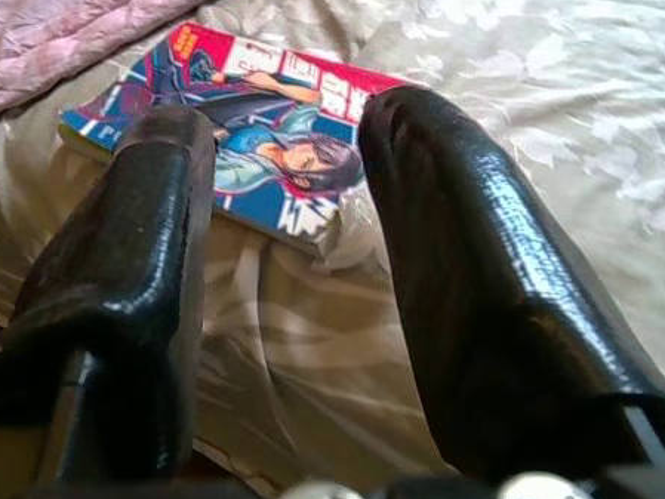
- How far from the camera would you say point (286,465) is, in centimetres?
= 42.3
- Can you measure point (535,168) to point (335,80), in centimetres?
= 14.6
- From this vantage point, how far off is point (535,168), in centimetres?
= 37.8
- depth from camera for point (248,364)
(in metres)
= 0.349
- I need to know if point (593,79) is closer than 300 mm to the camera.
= no
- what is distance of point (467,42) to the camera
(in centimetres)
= 45.8
